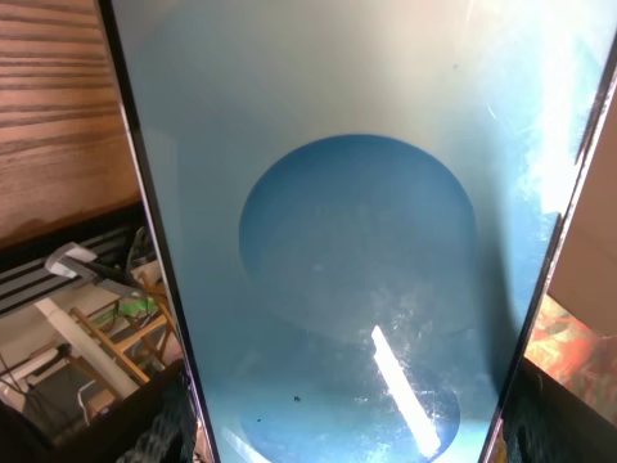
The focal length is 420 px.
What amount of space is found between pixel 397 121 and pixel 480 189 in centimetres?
1.7

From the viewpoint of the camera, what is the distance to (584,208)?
0.730 m

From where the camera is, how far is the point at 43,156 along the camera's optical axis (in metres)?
0.277

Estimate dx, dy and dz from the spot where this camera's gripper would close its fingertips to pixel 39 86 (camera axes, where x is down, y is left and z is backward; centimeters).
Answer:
(-11.2, 15.3, -14.4)

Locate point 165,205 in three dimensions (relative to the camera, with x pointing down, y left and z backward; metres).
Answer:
(-0.004, 0.023, -0.070)

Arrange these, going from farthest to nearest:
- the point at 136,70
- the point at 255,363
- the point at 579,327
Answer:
1. the point at 579,327
2. the point at 255,363
3. the point at 136,70

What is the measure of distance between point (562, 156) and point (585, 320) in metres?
0.940

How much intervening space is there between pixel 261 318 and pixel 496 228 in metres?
0.044

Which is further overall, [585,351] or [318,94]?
[585,351]

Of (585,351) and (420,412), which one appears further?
(585,351)

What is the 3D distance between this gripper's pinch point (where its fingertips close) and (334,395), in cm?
1.4

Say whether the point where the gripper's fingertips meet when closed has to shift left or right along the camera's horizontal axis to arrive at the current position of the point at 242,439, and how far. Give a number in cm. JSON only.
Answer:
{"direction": "left", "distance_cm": 2.3}

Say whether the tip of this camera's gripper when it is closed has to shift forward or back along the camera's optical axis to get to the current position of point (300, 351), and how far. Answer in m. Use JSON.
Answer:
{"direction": "back", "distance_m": 0.017}

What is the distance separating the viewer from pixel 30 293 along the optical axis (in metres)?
0.345

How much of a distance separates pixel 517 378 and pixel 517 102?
5.3cm

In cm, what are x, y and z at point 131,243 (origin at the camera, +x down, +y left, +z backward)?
(1.1, 15.6, -38.8)

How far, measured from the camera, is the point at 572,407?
6.4 cm

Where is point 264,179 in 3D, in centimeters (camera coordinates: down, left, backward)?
(-0.8, 0.7, -6.6)

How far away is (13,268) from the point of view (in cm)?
31.3

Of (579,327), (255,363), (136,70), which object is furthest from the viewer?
(579,327)

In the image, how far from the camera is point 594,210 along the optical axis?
0.721 metres

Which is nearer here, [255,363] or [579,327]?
[255,363]

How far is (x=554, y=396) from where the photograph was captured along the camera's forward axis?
0.068 metres

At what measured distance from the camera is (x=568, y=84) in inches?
2.19

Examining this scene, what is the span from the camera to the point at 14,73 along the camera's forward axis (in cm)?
22.5
